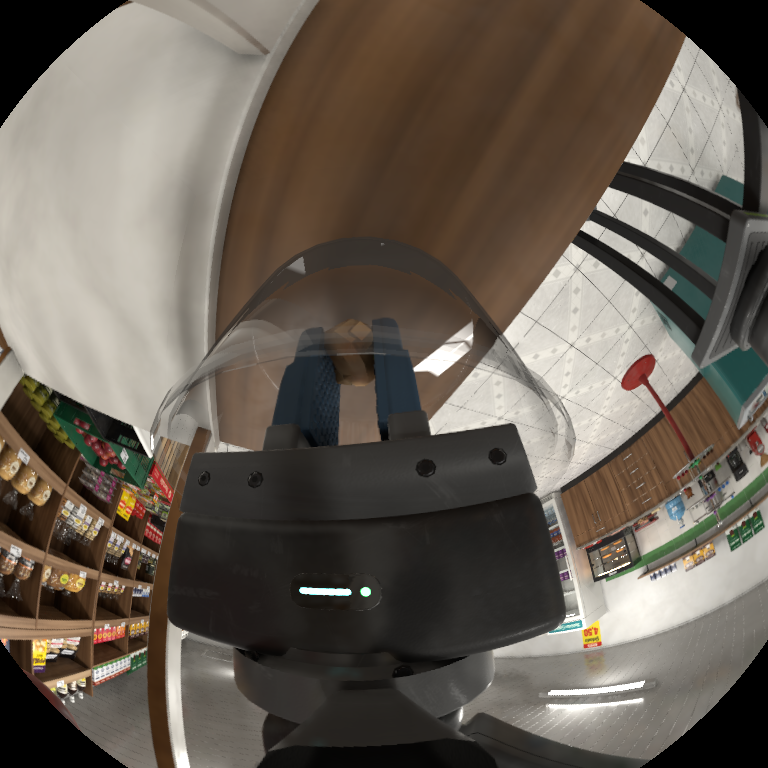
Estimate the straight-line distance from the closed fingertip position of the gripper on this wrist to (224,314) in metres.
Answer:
0.078

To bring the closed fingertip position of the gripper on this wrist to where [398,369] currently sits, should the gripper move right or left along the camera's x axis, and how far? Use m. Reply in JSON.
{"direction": "right", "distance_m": 0.019}

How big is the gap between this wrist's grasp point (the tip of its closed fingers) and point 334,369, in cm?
1.2

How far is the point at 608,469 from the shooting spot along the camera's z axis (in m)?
2.379

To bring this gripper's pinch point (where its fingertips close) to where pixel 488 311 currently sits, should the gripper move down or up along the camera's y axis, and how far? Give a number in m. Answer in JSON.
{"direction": "up", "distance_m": 0.026}

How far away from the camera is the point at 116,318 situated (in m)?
0.107

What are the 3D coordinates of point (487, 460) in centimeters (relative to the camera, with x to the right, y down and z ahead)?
(2.5, 1.8, 6.1)

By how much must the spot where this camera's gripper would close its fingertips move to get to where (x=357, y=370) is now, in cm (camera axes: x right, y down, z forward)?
(0.3, 0.9, -1.8)

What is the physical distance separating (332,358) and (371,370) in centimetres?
1.7

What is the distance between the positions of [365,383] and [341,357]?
2.3cm

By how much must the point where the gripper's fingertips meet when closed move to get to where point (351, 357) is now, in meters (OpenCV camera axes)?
(0.001, 0.004, -0.024)

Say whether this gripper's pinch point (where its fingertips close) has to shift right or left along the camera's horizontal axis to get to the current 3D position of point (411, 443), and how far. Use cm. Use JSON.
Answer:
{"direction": "right", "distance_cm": 2.1}

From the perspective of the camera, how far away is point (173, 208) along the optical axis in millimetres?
76

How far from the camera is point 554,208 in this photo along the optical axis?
9.7cm

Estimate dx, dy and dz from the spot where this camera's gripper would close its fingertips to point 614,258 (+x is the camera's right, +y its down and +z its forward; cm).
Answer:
(37.0, -18.0, 16.4)

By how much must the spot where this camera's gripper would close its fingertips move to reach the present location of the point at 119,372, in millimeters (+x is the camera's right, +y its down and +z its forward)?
(-177, 6, 6)

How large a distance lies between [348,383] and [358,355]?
2.6 centimetres

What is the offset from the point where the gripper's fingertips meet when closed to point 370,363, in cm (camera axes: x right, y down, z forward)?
(0.8, 0.6, -1.6)

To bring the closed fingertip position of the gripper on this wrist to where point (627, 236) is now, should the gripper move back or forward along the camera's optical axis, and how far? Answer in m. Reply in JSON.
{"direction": "forward", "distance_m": 0.215}

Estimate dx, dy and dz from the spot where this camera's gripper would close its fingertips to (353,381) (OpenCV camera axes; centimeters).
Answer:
(0.0, 1.3, -0.8)
